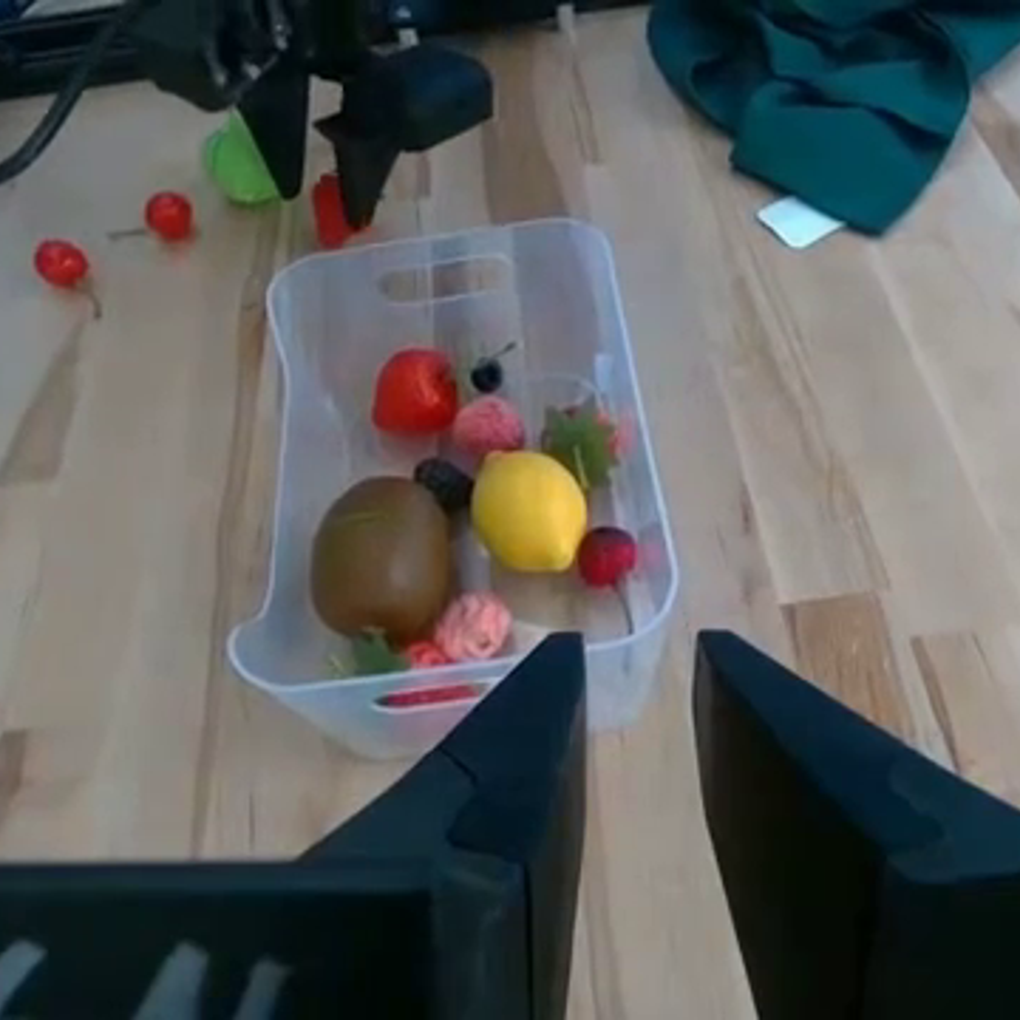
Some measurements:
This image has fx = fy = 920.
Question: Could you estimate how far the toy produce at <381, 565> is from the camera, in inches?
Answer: 12.9

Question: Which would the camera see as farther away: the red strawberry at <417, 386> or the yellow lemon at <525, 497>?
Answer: red strawberry

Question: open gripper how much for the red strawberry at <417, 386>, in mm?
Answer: 37

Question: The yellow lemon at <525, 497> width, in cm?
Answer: 4.4

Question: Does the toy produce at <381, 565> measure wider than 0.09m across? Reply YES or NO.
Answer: NO

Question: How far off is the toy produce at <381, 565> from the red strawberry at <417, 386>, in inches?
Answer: 4.2

